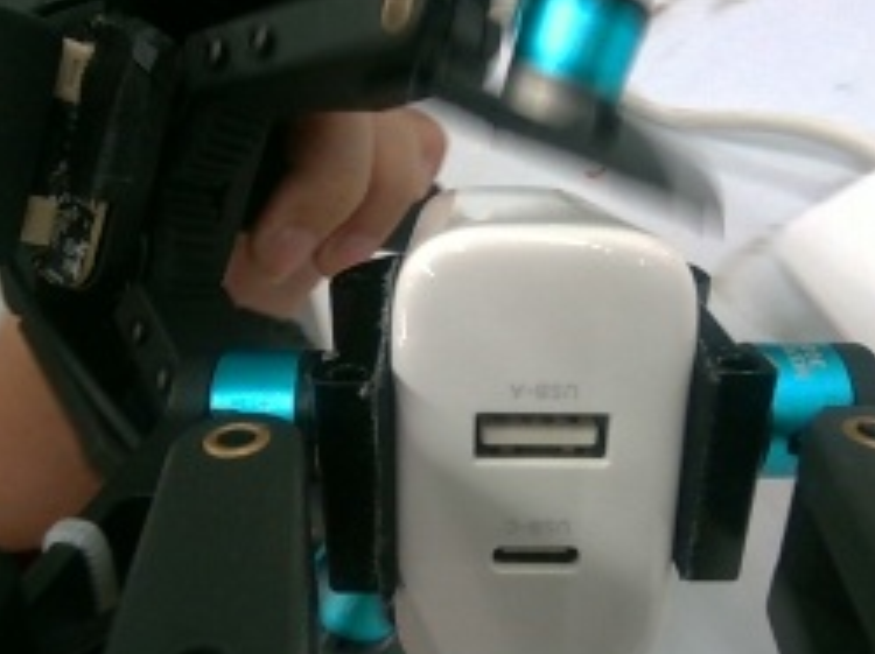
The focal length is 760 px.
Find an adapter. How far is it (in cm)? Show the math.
Position in the image: (547, 295)
Endpoints: (397, 425), (680, 453)
Apparent size = √((680 − 397)² + (453 − 425)²) = 284 px
Real size ≈ 3.4 cm
Distance from the camera = focal length × real size / apparent size = 760 × 3.4 / 284 = 9.1 cm
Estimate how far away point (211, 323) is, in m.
0.16
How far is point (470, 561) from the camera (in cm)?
9.5
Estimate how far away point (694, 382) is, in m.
0.09
